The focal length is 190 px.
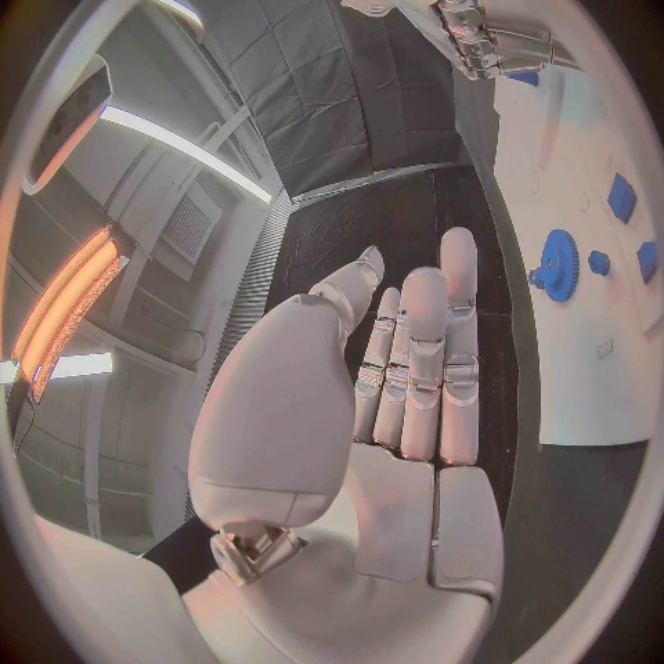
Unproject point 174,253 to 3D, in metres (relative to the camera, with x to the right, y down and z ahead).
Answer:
(-1.438, -0.569, 1.269)

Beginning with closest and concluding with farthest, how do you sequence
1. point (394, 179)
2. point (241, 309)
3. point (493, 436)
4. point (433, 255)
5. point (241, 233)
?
1. point (493, 436)
2. point (433, 255)
3. point (394, 179)
4. point (241, 309)
5. point (241, 233)

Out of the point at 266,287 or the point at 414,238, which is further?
the point at 266,287

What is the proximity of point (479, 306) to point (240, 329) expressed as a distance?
53.13 inches

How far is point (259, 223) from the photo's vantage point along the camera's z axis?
157.9 cm

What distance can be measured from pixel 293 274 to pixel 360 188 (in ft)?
2.056

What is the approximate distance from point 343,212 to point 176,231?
1.488 meters

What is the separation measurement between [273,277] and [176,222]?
3.720ft

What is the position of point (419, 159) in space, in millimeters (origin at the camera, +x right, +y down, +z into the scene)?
(529, -867, 916)

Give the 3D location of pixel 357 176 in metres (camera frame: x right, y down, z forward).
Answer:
(0.149, -0.834, 1.083)

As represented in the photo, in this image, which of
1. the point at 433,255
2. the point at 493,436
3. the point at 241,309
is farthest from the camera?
the point at 241,309

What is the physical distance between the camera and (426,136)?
0.806 metres

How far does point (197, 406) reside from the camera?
47.22 inches

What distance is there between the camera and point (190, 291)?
1437 millimetres

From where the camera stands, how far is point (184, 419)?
116.9cm

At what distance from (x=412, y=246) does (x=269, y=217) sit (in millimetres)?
1305

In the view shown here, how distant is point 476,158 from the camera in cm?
32.0

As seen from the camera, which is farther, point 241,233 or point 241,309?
point 241,233

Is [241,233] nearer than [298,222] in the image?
No

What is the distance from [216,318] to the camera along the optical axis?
1384 mm

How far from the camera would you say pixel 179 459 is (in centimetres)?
104.9

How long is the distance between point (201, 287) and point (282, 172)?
3.658ft

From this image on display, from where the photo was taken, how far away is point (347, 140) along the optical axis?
2.978 ft
